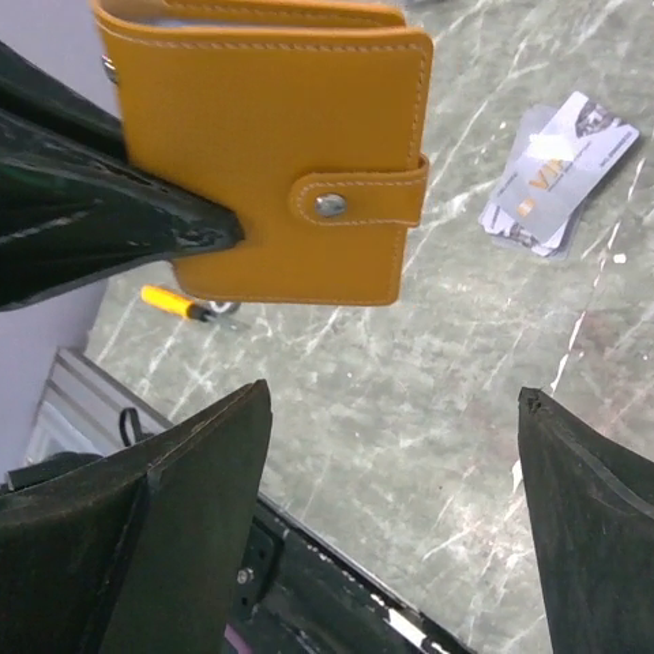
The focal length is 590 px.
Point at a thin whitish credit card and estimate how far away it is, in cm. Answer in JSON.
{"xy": [577, 149], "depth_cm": 36.5}
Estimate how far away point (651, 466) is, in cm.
9.3
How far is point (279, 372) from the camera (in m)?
0.48
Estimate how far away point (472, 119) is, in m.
0.42
